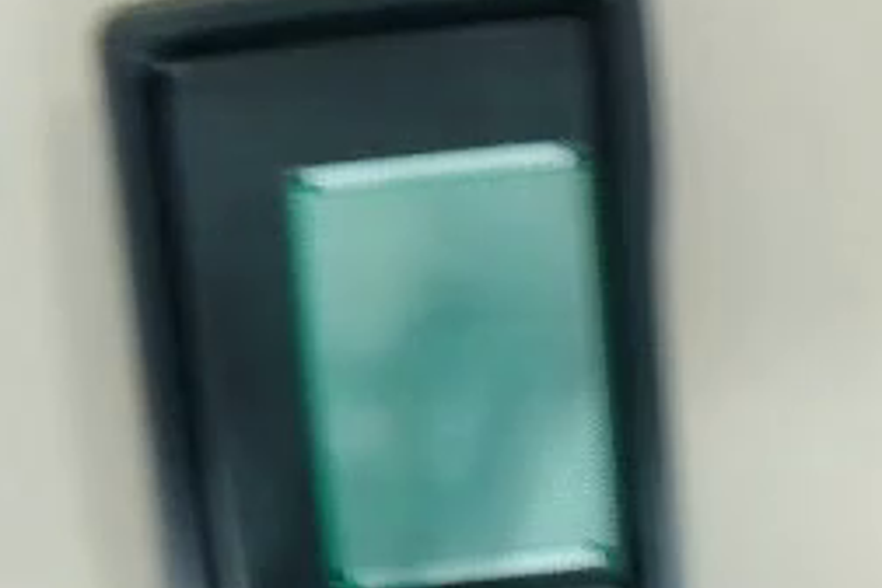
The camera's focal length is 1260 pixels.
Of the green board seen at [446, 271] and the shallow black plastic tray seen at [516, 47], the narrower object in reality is the green board.
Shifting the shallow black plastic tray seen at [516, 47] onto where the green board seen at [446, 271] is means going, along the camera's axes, 19 millimetres to the left, 59 millimetres down and 13 millimetres forward.
